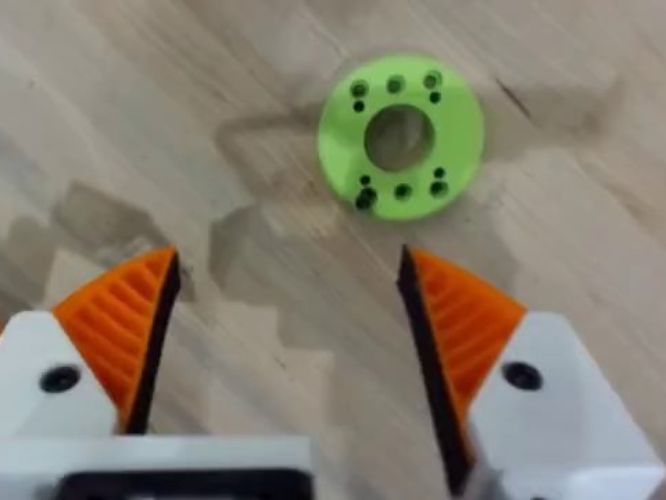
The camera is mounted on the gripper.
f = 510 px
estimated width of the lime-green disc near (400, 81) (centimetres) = 8.8
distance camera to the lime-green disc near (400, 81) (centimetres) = 27.5
